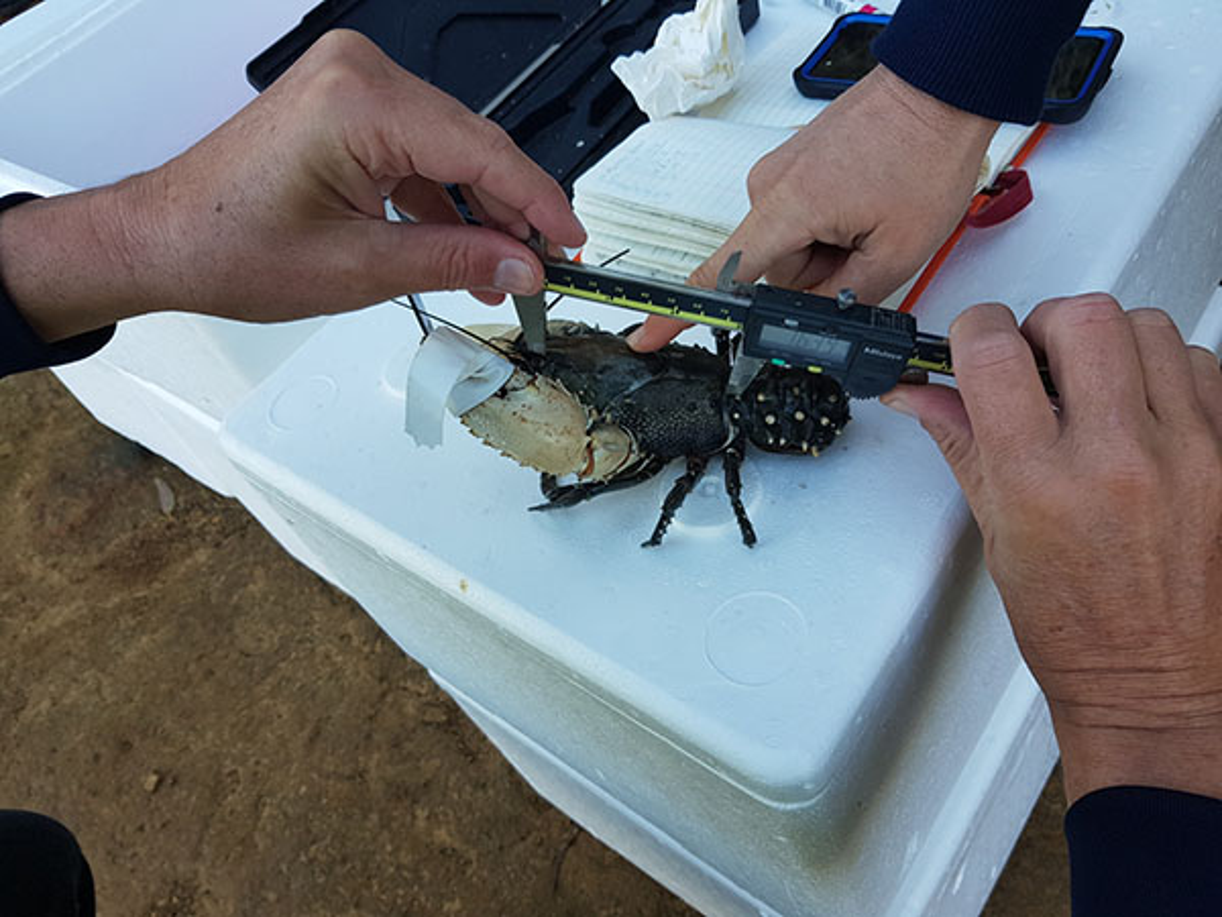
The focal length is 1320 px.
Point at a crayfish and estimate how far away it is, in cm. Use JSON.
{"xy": [644, 414], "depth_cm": 55.7}
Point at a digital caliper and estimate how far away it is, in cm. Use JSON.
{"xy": [764, 327], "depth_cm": 51.3}
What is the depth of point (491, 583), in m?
0.543
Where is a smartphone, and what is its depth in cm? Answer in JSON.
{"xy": [868, 25], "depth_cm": 70.2}
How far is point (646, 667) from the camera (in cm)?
51.2
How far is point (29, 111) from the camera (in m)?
0.818
